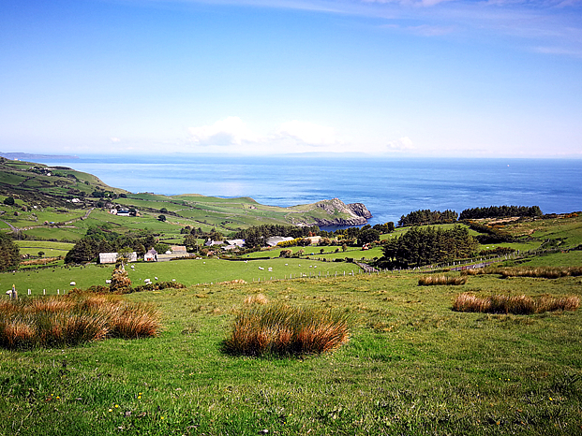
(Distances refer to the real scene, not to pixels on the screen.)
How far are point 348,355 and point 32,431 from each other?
558 cm

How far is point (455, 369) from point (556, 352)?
2.57 meters

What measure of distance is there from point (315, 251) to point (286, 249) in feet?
18.9

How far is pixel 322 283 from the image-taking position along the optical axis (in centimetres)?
2702

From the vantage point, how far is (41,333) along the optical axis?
7.13m

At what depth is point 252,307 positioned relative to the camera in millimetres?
12194

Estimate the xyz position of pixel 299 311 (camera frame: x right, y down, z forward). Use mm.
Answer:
(183, 2250, 8752)

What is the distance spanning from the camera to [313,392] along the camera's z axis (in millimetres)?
5511

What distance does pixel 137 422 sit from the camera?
14.2 feet

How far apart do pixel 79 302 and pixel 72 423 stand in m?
5.79

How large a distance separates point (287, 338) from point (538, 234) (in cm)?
5685

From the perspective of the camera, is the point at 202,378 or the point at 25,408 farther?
the point at 202,378

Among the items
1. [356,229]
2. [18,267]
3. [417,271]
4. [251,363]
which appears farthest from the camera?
[356,229]

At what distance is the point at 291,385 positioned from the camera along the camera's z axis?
18.9 feet

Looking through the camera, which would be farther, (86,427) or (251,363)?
(251,363)

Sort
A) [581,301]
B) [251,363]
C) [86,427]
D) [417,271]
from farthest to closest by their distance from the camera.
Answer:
[417,271]
[581,301]
[251,363]
[86,427]

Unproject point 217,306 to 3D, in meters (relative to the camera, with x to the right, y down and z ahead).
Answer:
(-2.79, 3.39, 13.74)

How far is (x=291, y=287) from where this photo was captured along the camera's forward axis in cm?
2368

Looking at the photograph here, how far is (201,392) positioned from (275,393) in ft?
3.62

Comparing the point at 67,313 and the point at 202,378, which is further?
the point at 67,313

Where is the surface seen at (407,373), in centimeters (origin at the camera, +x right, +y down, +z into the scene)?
(204, 278, 656)

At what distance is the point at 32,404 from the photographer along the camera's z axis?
14.9ft

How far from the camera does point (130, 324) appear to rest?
8.52 meters
